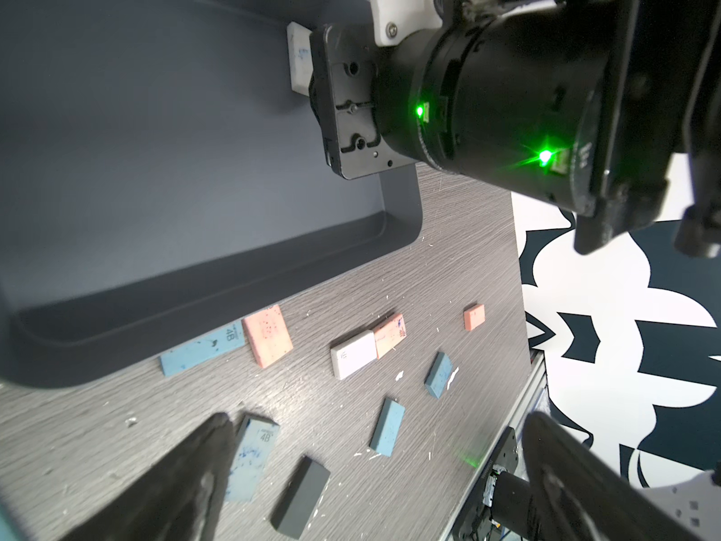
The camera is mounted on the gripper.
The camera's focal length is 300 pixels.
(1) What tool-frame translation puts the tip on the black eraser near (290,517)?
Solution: left by 5.9 centimeters, down by 16.5 centimeters, forward by 5.4 centimeters
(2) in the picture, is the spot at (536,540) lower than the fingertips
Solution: yes
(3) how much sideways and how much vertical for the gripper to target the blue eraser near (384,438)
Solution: right by 1.2 centimeters, down by 18.7 centimeters
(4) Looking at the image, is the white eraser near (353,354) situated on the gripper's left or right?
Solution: left
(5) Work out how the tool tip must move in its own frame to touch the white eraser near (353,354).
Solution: left by 1.6 centimeters, down by 10.1 centimeters, forward by 14.0 centimeters
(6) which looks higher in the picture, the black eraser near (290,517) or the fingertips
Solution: the fingertips
